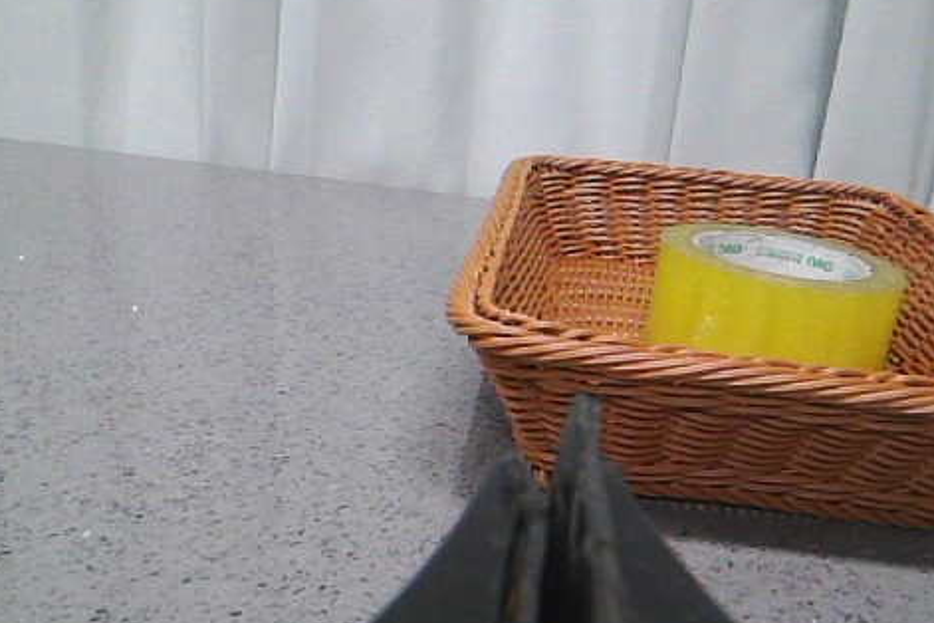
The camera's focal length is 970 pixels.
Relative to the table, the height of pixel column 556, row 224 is 3.0 cm.
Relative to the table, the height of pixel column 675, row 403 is 5.2 cm.
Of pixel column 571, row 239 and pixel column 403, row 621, pixel column 571, row 239 is lower.
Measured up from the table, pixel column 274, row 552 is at 0.0 cm.
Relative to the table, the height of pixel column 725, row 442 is 3.4 cm.
